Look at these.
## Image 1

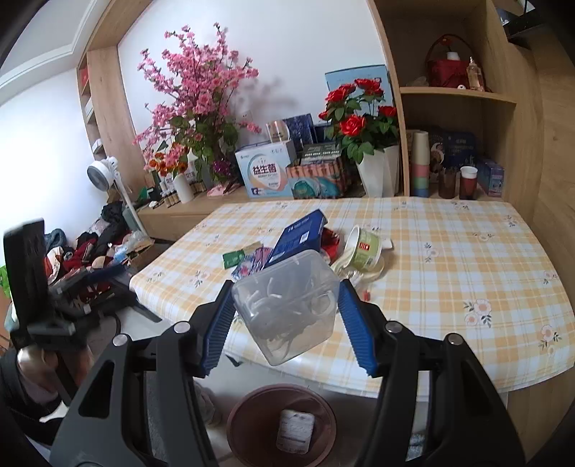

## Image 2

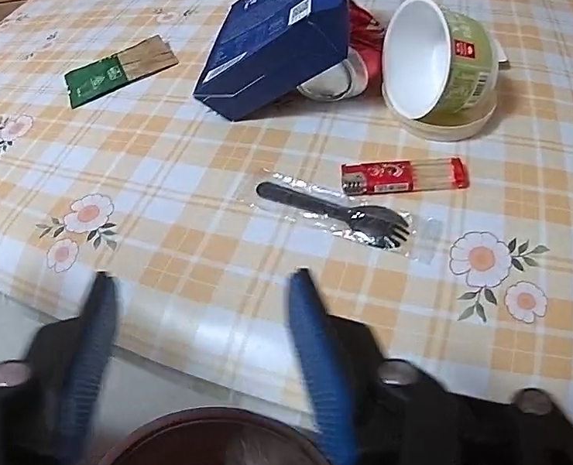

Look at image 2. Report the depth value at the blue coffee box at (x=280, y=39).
303 mm
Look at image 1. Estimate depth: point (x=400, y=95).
492 mm
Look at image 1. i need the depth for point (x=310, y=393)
430 mm
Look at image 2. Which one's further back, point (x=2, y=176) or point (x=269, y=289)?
point (x=2, y=176)
